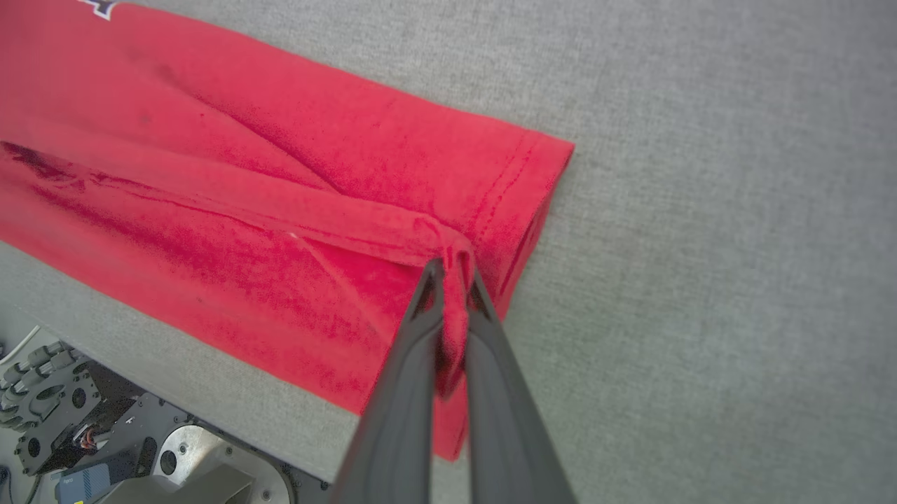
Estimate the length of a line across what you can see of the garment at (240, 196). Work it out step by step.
True span: about 14.0 cm
Endpoints: (189, 333), (293, 55)
Span in pixels = sqrt((293 - 189)^2 + (333 - 55)^2) = 297 px
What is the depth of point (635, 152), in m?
0.13
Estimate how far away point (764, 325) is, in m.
0.12
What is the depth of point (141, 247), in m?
0.16
